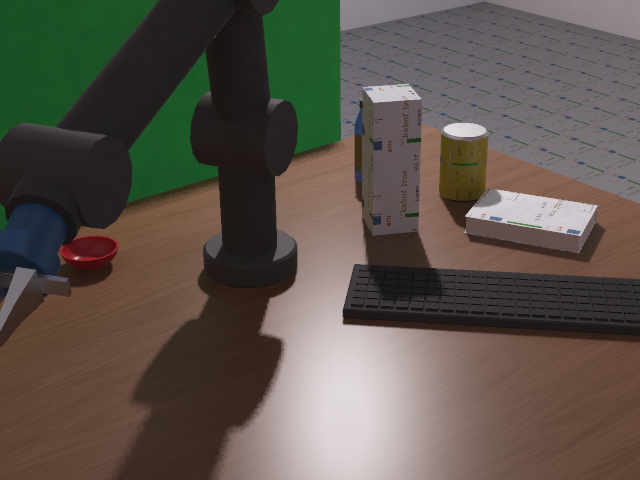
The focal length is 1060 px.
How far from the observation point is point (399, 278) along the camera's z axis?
4.663ft

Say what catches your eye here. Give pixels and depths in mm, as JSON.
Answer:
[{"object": "box", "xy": [391, 158], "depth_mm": 1526}, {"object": "book", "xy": [531, 220], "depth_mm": 1550}]

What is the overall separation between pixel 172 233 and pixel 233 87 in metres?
0.340

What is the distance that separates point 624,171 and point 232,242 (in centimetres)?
250.0

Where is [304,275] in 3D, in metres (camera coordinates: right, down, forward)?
(-0.021, 0.049, 1.463)

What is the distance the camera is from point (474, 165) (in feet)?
5.419

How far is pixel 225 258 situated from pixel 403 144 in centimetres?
30.8

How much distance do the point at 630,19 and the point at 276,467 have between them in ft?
14.964

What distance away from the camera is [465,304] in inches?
53.10

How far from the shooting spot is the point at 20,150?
3.615 feet

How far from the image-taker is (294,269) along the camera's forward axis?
57.67 inches

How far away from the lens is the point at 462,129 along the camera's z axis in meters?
1.665

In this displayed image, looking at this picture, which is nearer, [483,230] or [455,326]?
[455,326]

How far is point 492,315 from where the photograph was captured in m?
1.328

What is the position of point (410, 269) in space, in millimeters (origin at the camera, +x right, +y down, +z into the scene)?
(123, 40, 1438)

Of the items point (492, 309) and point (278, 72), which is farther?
point (278, 72)

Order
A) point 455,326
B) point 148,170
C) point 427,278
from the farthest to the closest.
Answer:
point 148,170, point 427,278, point 455,326

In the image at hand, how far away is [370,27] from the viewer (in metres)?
5.444
